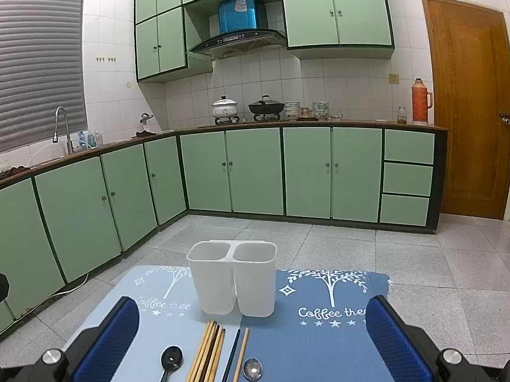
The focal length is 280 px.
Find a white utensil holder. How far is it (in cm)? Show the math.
Pixel: (223, 266)
Endpoints: (192, 276), (274, 279)
Size in pixels = √((274 - 192)² + (279 - 276)²) = 82 px
Real size ≈ 14.2 cm
Distance = focal length · real size / size in pixels = 280 · 14.2 / 82 = 48.5 cm
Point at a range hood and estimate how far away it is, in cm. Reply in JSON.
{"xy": [238, 42], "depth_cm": 186.6}
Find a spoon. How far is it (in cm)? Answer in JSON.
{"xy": [171, 359], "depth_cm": 37.9}
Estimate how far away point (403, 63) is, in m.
1.761
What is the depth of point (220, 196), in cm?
233.5
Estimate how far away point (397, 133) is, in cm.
158.3
